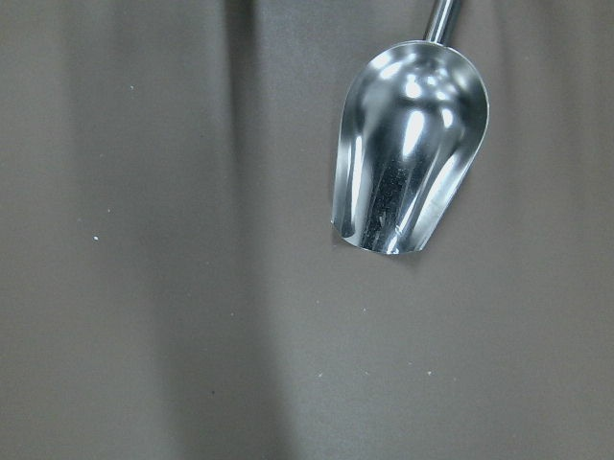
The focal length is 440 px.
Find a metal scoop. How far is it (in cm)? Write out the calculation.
Position in the image: (414, 122)
Edges: (344, 113), (483, 137)
Span in the image = √((483 − 344)² + (137 − 113)²) = 141 px
Real span ≈ 9.5 cm
Depth = focal length × real span / span in the image = 440 × 9.5 / 141 = 29.6 cm
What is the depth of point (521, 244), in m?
0.34
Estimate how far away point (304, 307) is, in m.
0.34
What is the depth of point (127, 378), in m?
0.34
